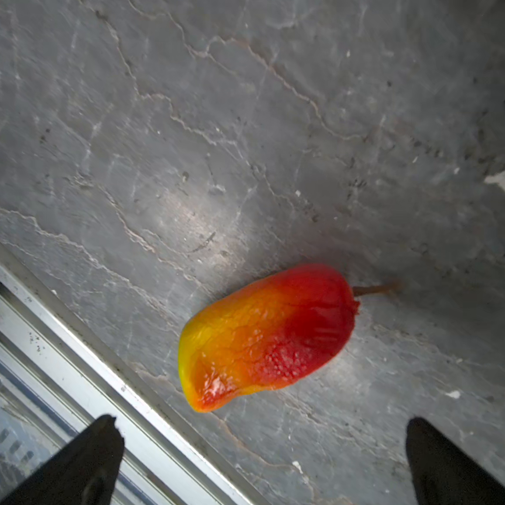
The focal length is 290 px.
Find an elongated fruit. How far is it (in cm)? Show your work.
Position in the image: (273, 332)
Endpoints: (179, 370), (355, 300)
Apparent size = sqrt((355 - 179)^2 + (370 - 300)^2) = 189 px
Physical size ≈ 7.7 cm
Distance = focal length * physical size / apparent size = 290 * 7.7 / 189 = 11.8 cm
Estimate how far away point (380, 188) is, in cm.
11.8
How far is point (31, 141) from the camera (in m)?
0.145
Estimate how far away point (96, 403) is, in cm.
18.6
